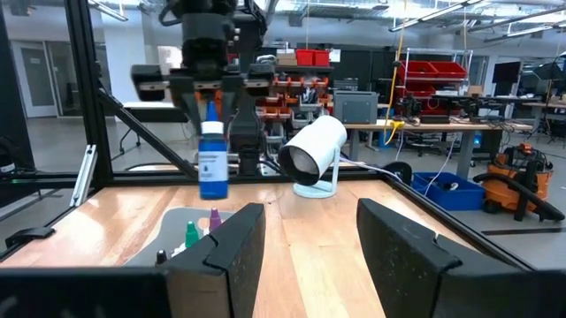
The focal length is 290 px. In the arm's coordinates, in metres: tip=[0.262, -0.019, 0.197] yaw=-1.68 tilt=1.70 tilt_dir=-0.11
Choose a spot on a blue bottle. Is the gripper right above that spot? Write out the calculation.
Blue bottle: pixel (213, 149)
Going straight down, the gripper lands: below the image
Gap right in the image ≈ -0.092 m
Gap up in the image ≈ 0.218 m
Image right, in the arm's axes = (cos(yaw), sin(yaw)) = (cos(-1.68), sin(-1.68)) = (-0.109, -0.994)
Image up, in the arm's axes = (-sin(yaw), cos(yaw)) = (0.994, -0.109)
Move = gap right × image right + gap up × image up = -0.092 × (-0.109, -0.994) + 0.218 × (0.994, -0.109) = (0.227, 0.068) m
Goal = tip + move = (0.262, -0.019) + (0.227, 0.068) = (0.489, 0.049) m
Distance to move = √(0.227² + 0.068²) = 0.237 m
Lined up (within 0.02 m)? 0.237 ≥ 0.02, so no
